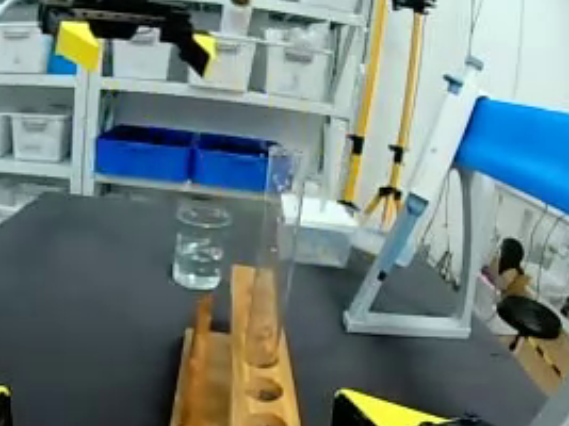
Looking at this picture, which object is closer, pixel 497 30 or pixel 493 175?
pixel 493 175

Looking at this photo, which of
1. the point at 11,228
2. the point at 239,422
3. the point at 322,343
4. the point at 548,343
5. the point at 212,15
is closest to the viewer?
the point at 239,422

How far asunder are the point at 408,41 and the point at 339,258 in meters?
2.131

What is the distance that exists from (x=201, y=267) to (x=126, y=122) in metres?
2.061

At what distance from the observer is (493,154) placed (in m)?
0.355

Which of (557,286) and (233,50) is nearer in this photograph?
(233,50)

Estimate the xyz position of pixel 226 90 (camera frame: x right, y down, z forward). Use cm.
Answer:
(-22.4, -50.9, 181.1)

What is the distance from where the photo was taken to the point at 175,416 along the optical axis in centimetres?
28.9

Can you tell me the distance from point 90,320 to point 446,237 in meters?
2.654

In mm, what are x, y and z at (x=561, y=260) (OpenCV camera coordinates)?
(1889, 274, 2588)

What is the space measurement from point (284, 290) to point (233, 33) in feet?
5.405

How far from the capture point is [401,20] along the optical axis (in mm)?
2353

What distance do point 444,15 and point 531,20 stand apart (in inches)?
29.26

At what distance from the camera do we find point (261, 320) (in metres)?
0.249

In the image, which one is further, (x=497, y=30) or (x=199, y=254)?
(x=497, y=30)

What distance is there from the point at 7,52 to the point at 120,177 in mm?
783

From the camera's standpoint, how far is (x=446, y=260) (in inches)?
108.71

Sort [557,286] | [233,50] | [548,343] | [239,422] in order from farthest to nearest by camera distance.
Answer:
[557,286] > [548,343] > [233,50] > [239,422]

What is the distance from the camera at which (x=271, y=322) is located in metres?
0.246

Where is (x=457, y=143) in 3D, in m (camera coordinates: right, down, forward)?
(0.165, -0.065, 0.400)

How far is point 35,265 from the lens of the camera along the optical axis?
1.590ft

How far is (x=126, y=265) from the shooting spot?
53.6 cm

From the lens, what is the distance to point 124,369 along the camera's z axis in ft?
1.120
